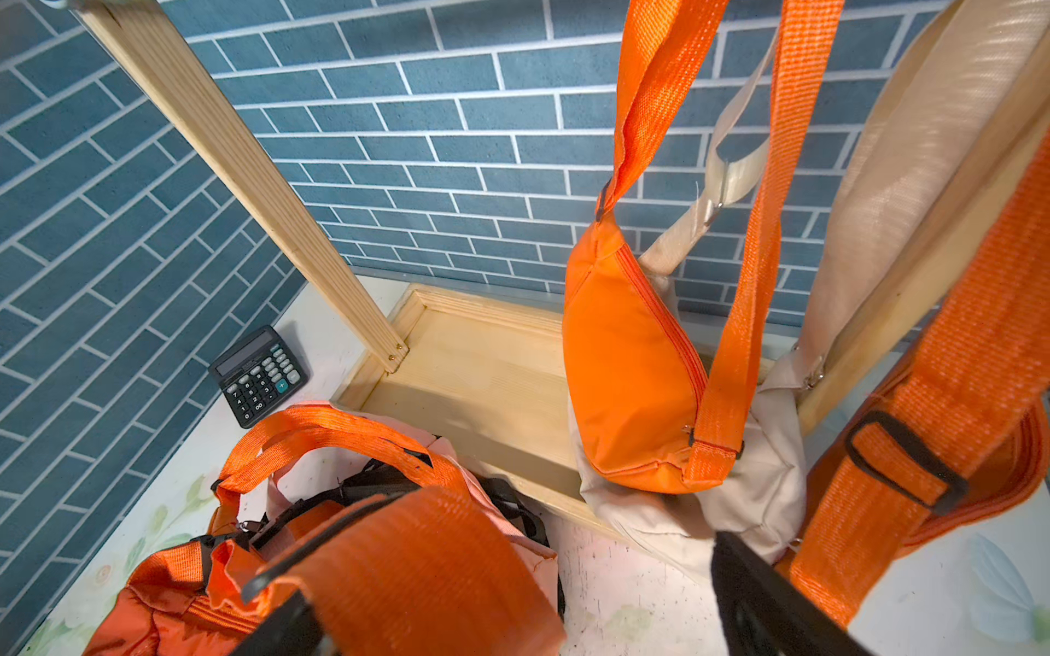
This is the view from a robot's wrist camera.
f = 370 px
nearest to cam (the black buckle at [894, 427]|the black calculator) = The black buckle.
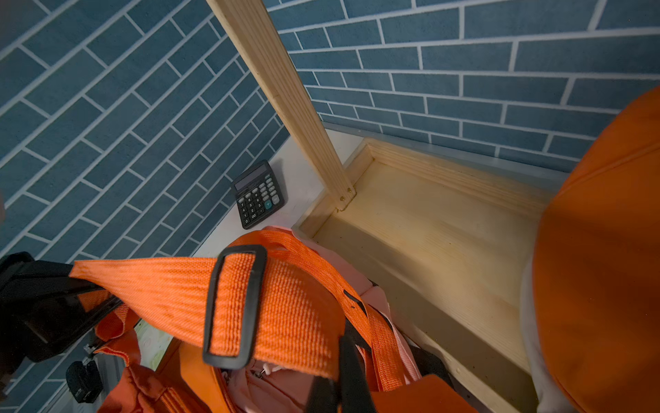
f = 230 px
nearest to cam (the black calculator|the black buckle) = The black buckle.
